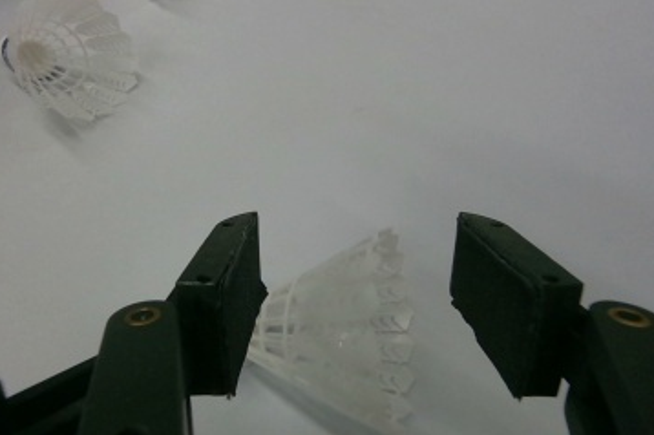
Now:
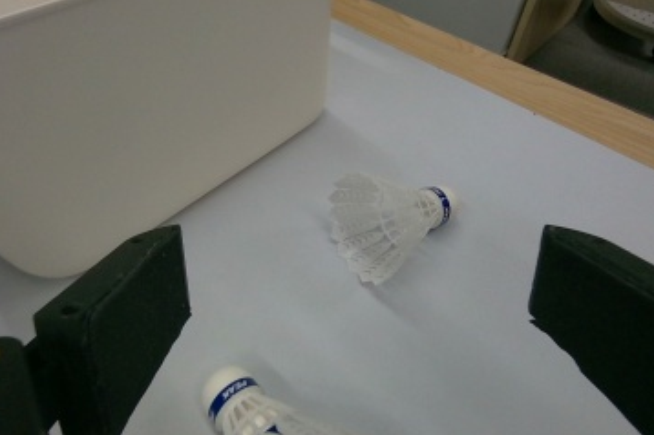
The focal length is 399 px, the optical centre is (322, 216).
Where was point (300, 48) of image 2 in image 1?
out of view
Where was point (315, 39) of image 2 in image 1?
out of view
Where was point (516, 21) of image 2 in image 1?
out of view
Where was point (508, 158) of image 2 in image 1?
out of view
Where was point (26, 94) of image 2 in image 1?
out of view
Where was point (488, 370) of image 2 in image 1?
[236, 31]
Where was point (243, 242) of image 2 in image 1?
out of view
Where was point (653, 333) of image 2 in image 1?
on the gripper
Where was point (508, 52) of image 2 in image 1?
out of view
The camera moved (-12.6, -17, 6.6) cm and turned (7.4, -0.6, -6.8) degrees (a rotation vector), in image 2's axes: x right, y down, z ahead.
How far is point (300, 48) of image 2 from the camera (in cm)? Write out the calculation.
Same point in image 1: out of view, so can't triangulate
Depth ≈ 25.2 cm
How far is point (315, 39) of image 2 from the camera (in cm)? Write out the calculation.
Same point in image 1: out of view, so can't triangulate
Depth ≈ 25.7 cm
